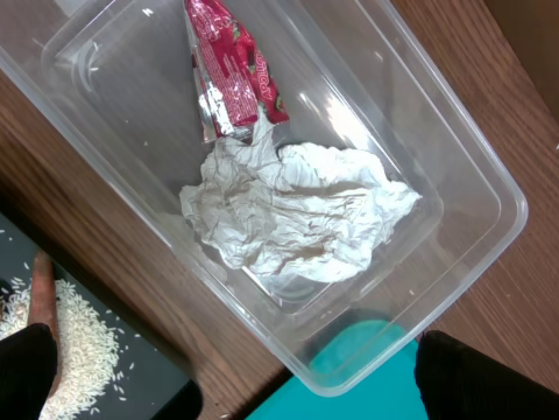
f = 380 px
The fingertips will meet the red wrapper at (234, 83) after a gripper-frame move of 0 inches left, 1 inch up and 8 inches forward.
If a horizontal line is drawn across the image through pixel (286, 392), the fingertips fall above it.
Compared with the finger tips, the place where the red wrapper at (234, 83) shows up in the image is higher.
